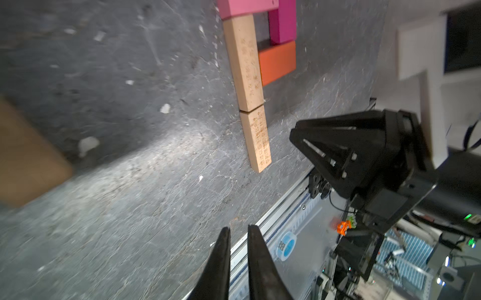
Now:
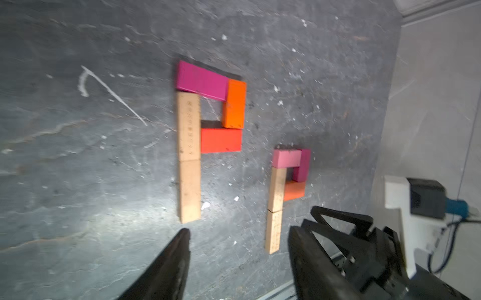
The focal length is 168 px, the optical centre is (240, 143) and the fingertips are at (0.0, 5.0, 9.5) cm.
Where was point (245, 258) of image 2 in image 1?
[229, 188]
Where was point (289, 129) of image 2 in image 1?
out of view
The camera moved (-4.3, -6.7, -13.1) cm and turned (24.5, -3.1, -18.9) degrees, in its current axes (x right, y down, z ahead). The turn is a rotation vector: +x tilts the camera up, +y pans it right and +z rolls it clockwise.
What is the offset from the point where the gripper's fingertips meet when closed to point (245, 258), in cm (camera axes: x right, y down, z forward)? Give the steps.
Same point in image 1: (229, 188)
Lens distortion: small
Without the rotation = (229, 188) rotated by (-24.5, 3.1, 18.9) degrees = (206, 273)
Parallax in x = 206 - 245 = -39 px
Pixels from centre = 206 - 240 = -34 px
Depth = (focal length * move right - pixels from centre * move ahead) / parallax = (168 * (-4.3) - (-34) * (-13.1)) / (-39) = (-722.4 - 445.4) / (-39) = -1167.8 / (-39) = 29.9 cm
Right of the camera ≈ 1.0 cm
Down from the camera ≈ 19.2 cm
From the fingertips = (right, down, depth) - fingertips = (1.0, 19.2, 29.9) - (0.0, 5.0, 9.5) = (1.0, 14.2, 20.4) cm
Is that point where the fingertips would close? no
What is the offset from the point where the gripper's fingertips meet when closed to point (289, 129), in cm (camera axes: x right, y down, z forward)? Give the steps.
Same point in image 1: out of view, so can't triangulate
Depth by eye ≈ 31.3 cm
Right of the camera = (x - centre x) * depth / focal length = (289 - 240) * 31.3 / 168 = 9.1 cm
Down from the camera = (y - centre y) * depth / focal length = (129 - 143) * 31.3 / 168 = -2.6 cm
From the fingertips = (right, down, depth) - fingertips = (9.1, -2.6, 31.3) - (0.0, 5.0, 9.5) = (9.1, -7.6, 21.8) cm
Is that point where the fingertips would close? no
